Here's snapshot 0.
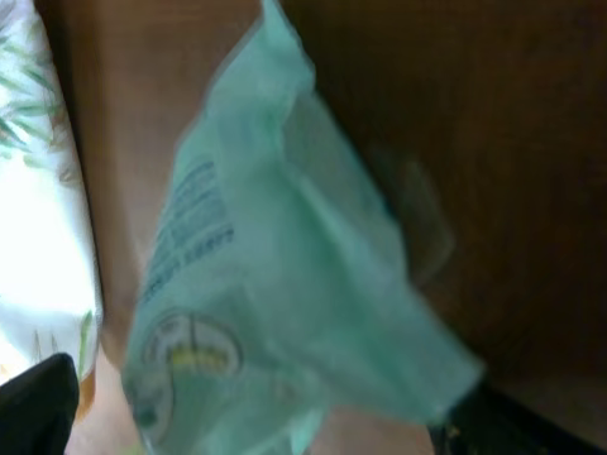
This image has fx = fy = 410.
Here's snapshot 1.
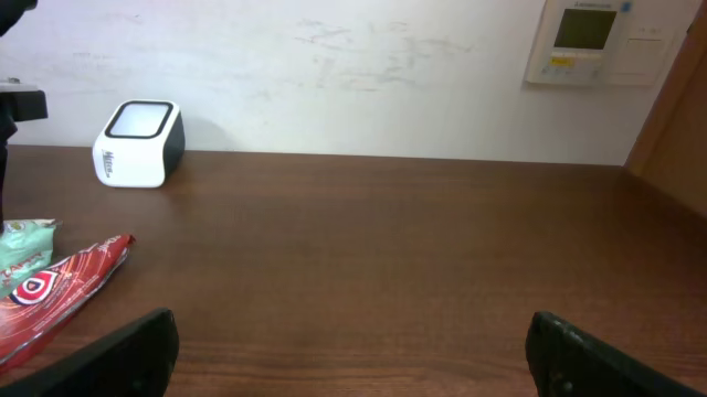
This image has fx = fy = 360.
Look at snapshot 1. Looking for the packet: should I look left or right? Left.
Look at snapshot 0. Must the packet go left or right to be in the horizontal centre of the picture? Right.
